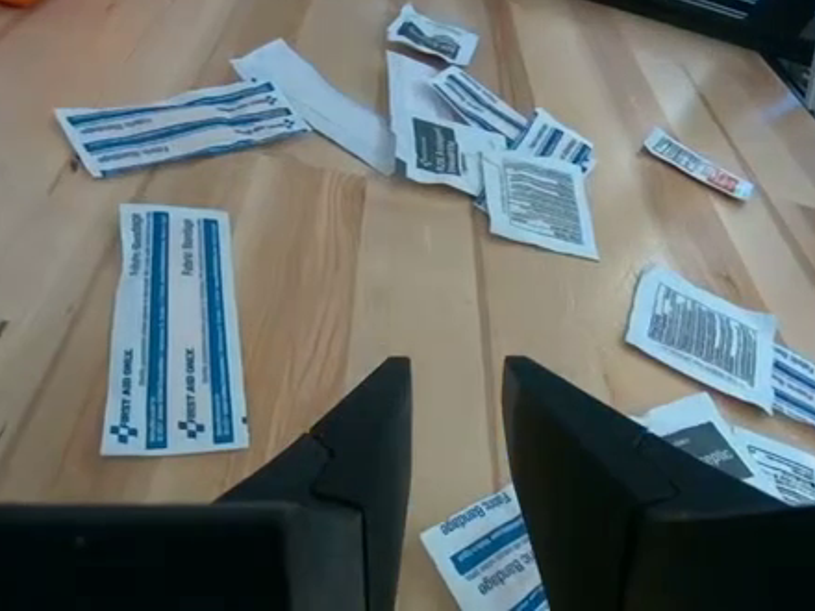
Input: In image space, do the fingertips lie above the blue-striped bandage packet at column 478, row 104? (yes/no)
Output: No
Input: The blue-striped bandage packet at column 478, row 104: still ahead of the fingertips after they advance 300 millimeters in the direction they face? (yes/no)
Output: No
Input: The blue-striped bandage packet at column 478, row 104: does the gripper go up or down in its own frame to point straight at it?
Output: Up
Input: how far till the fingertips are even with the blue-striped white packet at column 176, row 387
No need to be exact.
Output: 4 centimeters
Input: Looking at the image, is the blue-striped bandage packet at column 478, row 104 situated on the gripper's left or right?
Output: Right
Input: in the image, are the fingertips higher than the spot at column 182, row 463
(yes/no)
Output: Yes
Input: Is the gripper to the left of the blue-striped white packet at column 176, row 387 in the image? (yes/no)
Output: No
